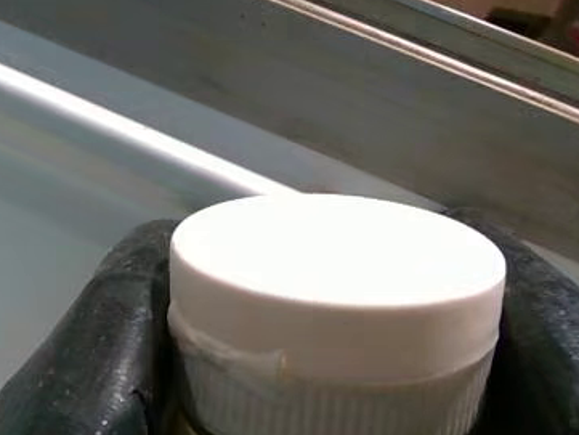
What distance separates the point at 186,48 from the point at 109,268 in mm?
59

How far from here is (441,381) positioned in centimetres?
6.2

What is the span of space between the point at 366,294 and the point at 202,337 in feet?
0.054

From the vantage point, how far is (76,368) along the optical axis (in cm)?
6.0

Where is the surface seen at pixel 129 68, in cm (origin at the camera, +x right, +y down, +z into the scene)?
(-3.2, -2.9, 12.6)

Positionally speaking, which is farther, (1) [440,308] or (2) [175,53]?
(2) [175,53]

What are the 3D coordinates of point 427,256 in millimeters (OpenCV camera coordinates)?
(15, 4, 70)

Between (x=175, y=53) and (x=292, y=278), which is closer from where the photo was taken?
(x=292, y=278)

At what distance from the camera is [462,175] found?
4.48 inches

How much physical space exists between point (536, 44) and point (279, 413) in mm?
90

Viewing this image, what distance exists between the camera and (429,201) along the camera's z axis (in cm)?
11.6

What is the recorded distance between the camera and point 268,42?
4.67 inches

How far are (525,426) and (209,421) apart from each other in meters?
0.031

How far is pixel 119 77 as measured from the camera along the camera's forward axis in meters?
0.127

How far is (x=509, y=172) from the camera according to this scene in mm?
112

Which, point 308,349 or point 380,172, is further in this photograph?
point 380,172

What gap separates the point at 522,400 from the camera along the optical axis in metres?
0.064

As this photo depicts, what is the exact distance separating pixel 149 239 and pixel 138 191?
0.025m

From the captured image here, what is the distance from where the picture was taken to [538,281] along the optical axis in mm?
78

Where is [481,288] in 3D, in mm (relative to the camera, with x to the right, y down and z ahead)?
(19, 7, 64)
